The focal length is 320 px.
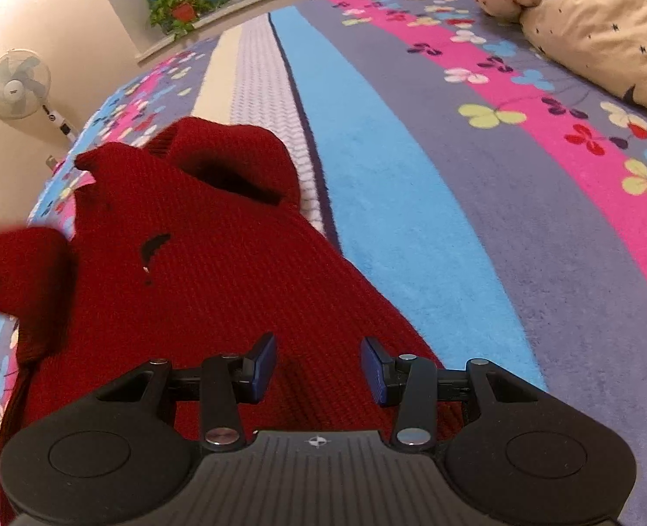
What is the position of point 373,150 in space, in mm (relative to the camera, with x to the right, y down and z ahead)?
(50, -112, 309)

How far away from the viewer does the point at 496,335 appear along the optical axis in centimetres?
17.6

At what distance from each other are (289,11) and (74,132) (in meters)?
1.478

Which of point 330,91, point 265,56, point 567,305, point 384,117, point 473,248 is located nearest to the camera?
point 567,305

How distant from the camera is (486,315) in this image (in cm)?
18.6

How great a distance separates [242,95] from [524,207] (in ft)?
1.565

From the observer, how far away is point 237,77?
574 mm

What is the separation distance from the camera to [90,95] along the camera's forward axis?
136.1cm

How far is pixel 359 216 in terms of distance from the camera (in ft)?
0.858

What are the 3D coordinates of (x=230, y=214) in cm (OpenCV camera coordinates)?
(-7.2, -3.7, 24.3)

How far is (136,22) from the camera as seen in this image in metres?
1.305

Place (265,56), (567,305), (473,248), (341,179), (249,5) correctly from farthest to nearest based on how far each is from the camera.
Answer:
(249,5) → (265,56) → (341,179) → (473,248) → (567,305)

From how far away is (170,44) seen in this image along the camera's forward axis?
1347 mm

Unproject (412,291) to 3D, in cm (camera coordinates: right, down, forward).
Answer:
(5.9, 1.9, 21.1)

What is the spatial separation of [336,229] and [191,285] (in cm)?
12.0

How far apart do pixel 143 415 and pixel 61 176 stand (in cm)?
95.5

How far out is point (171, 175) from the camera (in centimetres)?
26.1

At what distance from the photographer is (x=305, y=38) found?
0.633m

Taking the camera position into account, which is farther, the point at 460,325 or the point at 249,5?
the point at 249,5

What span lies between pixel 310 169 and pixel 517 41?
0.497 metres

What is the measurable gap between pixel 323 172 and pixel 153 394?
0.272m

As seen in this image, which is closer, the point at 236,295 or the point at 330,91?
the point at 236,295

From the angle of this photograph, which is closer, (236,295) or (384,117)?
(236,295)
